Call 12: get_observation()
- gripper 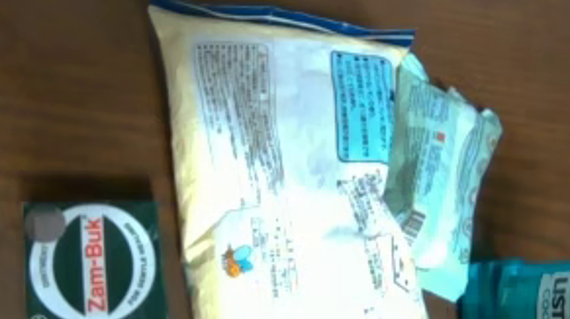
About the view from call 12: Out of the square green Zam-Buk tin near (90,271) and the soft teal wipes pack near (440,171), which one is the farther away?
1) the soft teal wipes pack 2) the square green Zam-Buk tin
1) the soft teal wipes pack
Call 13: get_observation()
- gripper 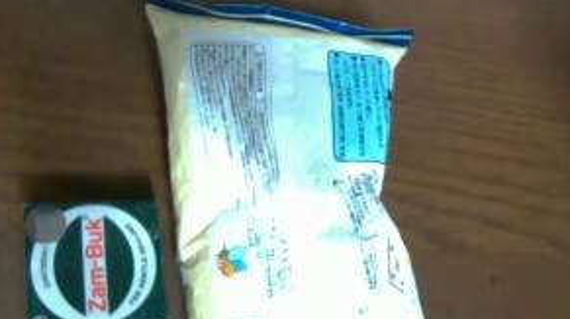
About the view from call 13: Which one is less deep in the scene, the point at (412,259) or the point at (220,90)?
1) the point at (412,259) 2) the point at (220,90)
2) the point at (220,90)
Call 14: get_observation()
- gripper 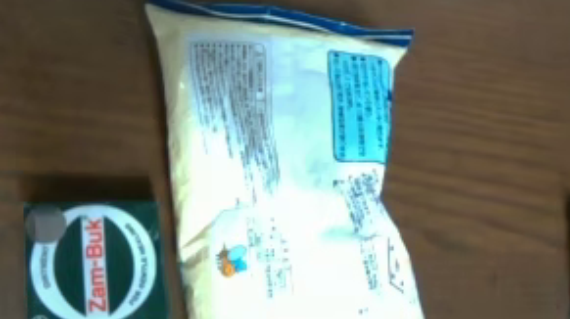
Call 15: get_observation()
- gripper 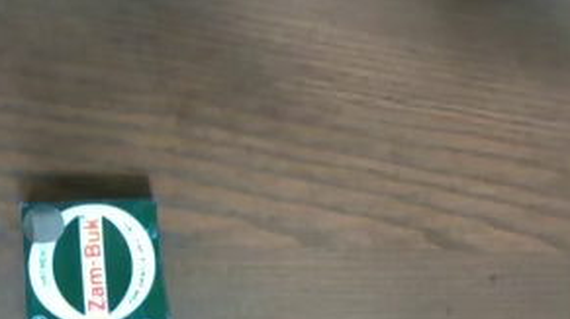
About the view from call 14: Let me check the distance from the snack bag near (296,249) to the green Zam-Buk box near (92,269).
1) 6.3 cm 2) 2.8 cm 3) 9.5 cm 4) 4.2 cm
3) 9.5 cm
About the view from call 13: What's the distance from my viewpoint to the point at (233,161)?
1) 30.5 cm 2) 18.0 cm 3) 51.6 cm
1) 30.5 cm
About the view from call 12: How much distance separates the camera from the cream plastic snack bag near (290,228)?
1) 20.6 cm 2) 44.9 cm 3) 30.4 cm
3) 30.4 cm
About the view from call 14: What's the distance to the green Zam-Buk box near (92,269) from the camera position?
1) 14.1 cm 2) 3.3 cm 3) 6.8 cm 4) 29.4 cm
4) 29.4 cm
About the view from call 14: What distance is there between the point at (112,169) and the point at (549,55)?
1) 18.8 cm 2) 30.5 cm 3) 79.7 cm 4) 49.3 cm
2) 30.5 cm
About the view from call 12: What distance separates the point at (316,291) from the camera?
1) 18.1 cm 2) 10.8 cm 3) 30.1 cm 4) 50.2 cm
3) 30.1 cm
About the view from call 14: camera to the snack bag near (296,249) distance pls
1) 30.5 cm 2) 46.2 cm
1) 30.5 cm
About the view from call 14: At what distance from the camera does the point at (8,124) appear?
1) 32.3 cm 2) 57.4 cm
1) 32.3 cm
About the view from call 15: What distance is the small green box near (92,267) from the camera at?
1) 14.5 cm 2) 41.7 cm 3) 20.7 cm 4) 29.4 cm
4) 29.4 cm
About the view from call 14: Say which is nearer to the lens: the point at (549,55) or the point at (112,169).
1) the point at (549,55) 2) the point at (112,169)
2) the point at (112,169)
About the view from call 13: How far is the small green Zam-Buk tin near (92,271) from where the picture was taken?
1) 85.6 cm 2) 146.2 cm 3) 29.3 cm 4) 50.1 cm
3) 29.3 cm
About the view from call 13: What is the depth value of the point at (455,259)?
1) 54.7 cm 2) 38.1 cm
2) 38.1 cm
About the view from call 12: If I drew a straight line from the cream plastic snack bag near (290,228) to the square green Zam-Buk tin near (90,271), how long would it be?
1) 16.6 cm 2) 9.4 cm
2) 9.4 cm
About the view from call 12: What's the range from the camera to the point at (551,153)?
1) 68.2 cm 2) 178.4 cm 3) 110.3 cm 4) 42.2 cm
4) 42.2 cm
